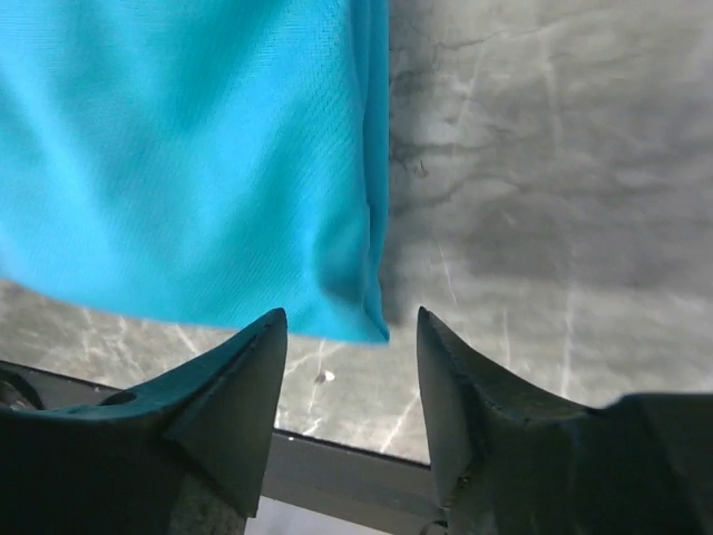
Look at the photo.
Q1. Using depth, how far is the spot at (476,426) from the spot at (451,373)? Round it.
A1. ~2 centimeters

Q2. Note to self: check how much farther the spot at (354,210) is from the camera than the spot at (476,426). Round it.
A2. ~7 centimeters

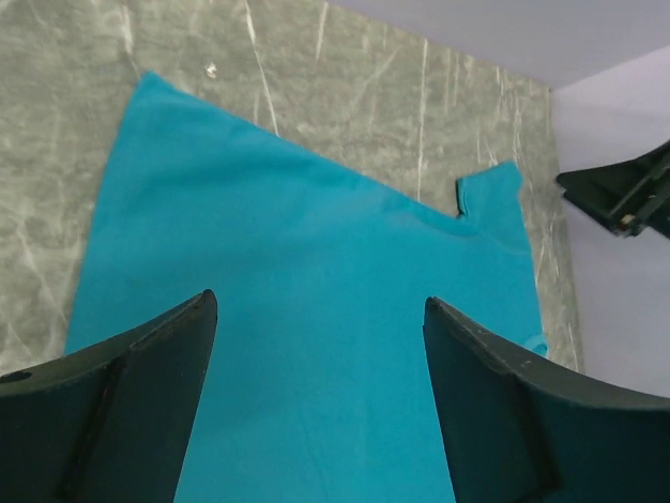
Q3. Using depth, how far is the spot at (493,282) from the spot at (651,468)? Round it.
A3. ~51 centimeters

Q4. Note to self: check how much farther the spot at (241,188) is from the camera than the spot at (131,367). Round it.
A4. ~23 centimeters

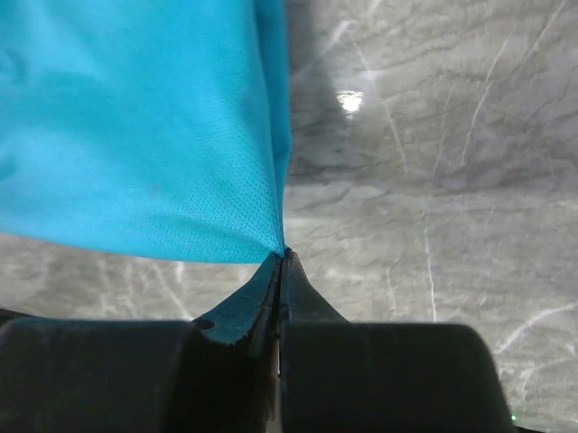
Q5. Using depth, how far is the spot at (230,312) from the spot at (349,82)? Round it.
A5. ~11 centimeters

Q6. Note to self: check how much farther the spot at (483,32) is from the camera than the spot at (230,312). Round it.
A6. ~4 centimeters

